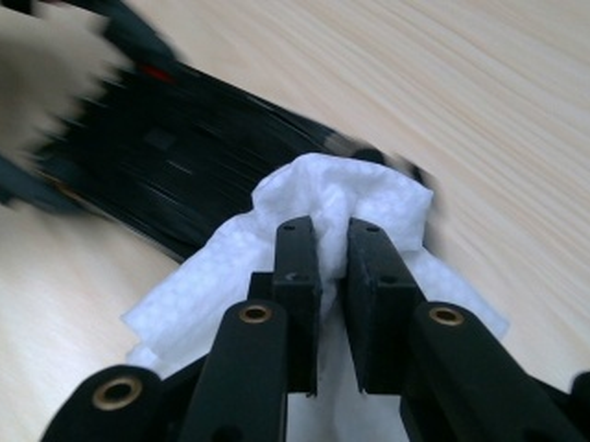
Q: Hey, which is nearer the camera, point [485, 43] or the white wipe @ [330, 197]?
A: white wipe @ [330, 197]
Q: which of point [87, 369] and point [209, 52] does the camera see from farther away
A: point [209, 52]
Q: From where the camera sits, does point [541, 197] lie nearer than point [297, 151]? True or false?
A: false
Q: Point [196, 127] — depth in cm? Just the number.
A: 14.2
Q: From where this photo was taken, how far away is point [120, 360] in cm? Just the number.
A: 13.2
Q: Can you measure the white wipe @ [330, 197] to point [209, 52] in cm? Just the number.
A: 16.5
